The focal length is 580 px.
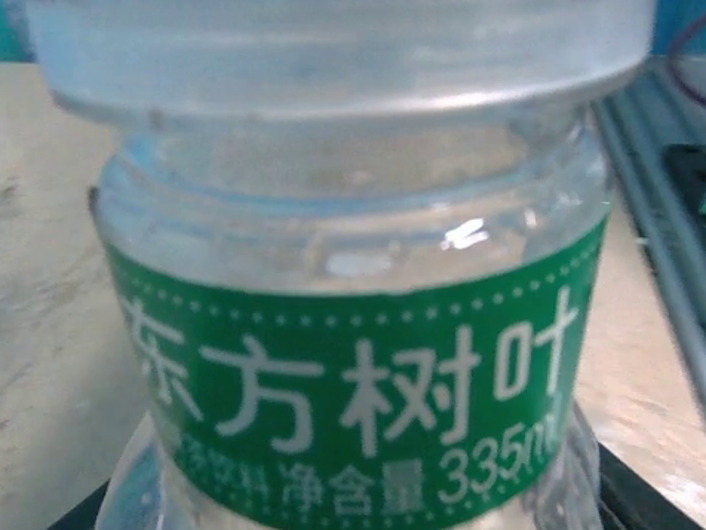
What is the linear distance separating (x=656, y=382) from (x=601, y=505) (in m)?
0.23

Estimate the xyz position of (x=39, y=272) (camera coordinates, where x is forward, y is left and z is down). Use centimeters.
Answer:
(34.6, 18.5, 0.4)

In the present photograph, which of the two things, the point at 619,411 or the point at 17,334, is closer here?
the point at 619,411

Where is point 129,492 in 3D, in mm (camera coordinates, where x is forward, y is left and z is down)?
(71, 27, 27)

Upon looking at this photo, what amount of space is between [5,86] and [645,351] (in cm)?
61.1

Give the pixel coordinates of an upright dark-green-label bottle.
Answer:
(353, 392)

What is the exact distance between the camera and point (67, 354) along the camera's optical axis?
0.29 meters

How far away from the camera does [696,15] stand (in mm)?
539

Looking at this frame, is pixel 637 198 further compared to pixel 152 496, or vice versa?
pixel 637 198

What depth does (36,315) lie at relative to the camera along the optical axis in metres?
0.32

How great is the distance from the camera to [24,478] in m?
0.24

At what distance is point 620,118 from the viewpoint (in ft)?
1.55

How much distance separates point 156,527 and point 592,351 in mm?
249

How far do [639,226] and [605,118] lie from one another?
15.4cm

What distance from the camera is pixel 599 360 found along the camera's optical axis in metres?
0.28

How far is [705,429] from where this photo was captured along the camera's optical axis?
245 mm

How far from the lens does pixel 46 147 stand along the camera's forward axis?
1.535ft

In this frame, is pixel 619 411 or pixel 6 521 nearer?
pixel 6 521
